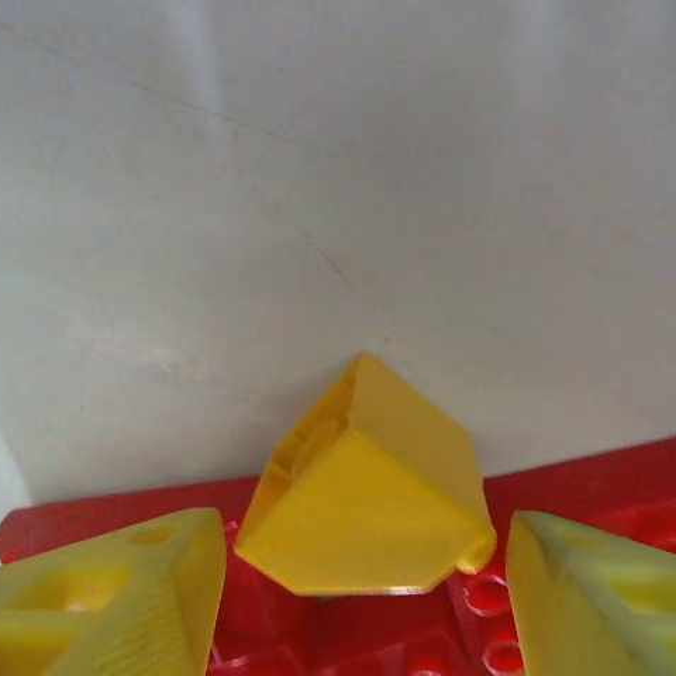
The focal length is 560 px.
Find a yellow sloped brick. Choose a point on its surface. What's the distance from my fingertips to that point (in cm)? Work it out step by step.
Where the fingertips would meet: pixel (367, 535), depth ≈ 9.4 cm
Yellow sloped brick: pixel (369, 500), depth ≈ 8.5 cm
Ahead = object depth - fingertip depth = 8.5 - 9.4 = -0.9 cm
Right of the fingertips ≈ 0.0 cm
Down from the fingertips ≈ -0.9 cm
Straight-line distance = √(ahead² + right² + down²) = √((-0.9)² + 0.0² + (-0.9)²) = 1.3 cm
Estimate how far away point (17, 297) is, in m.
0.111
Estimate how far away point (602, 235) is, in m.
0.099
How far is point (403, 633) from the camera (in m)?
0.112
